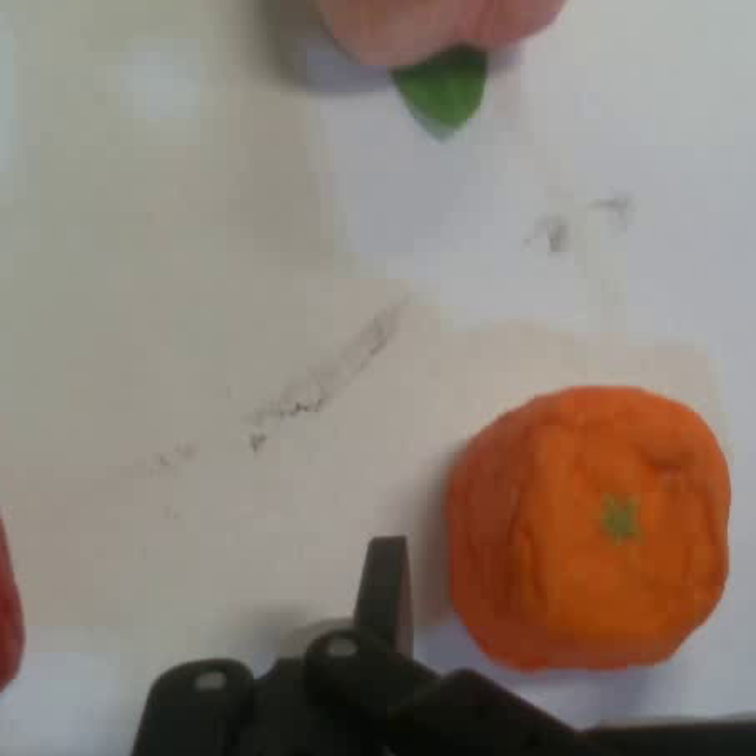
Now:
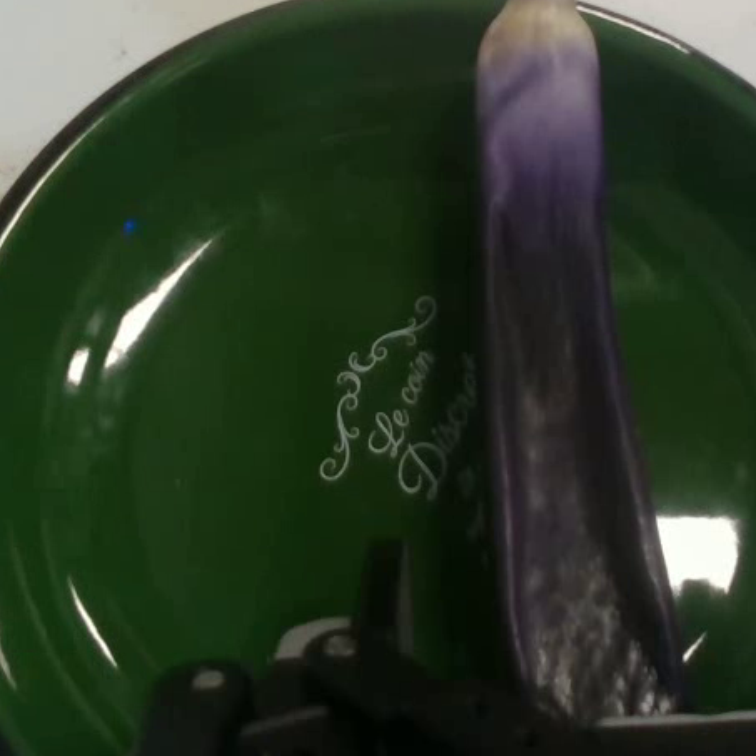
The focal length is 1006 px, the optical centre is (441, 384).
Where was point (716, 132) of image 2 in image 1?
out of view
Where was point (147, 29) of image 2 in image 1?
out of view
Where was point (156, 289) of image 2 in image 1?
out of view
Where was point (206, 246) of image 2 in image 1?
out of view
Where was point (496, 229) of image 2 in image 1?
out of view
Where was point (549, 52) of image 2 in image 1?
out of view
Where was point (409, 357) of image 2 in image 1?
out of view
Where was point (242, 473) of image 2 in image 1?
out of view
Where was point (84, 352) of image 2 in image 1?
out of view
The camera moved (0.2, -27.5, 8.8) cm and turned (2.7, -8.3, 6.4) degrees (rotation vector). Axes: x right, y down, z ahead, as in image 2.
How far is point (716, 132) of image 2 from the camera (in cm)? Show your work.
Match in image 1: out of view, so can't triangulate
Depth: about 25.6 cm
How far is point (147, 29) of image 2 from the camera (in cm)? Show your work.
Match in image 1: out of view, so can't triangulate
Depth: about 28.4 cm
